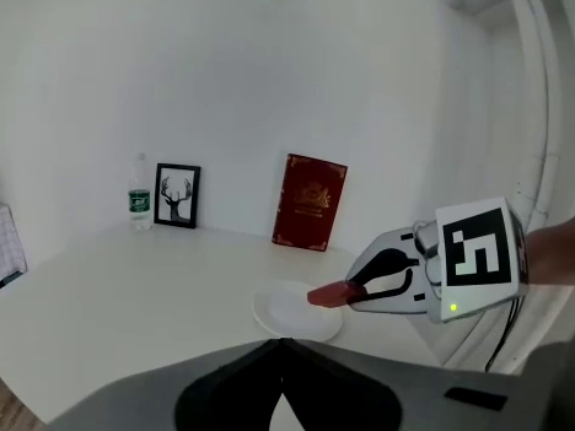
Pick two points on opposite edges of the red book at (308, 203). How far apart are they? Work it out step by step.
Actual span ≈ 17.4 cm
Opposite edges: (280, 198), (336, 209)
Span in the image = √((336 - 280)² + (209 - 198)²) = 57 px
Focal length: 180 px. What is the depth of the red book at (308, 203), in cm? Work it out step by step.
Depth = focal length × actual span / span in the image = 180 × 17.4 / 57 = 54.9 cm
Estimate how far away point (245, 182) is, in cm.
55.9
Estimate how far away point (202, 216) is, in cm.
60.0
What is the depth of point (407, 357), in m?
0.223
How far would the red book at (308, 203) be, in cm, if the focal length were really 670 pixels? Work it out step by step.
Depth = focal length × actual span / span in the image = 670 × 17.4 / 57 = 204.5 cm
